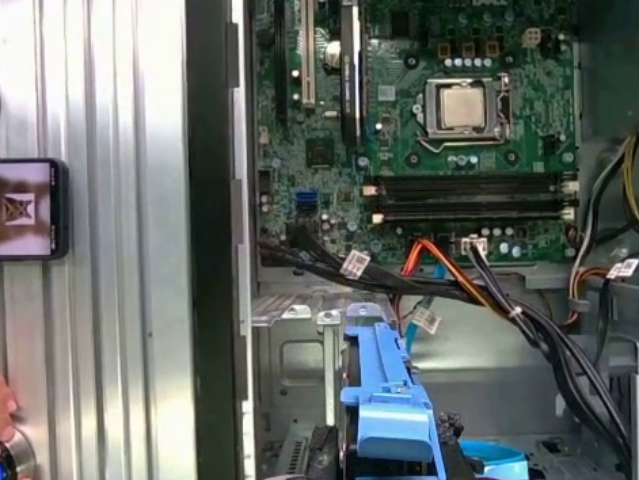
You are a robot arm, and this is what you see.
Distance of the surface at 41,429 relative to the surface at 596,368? The distance is about 17 in.
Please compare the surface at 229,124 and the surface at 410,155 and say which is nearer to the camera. The surface at 229,124 sits closer.
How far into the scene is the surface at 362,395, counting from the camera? 6 in.
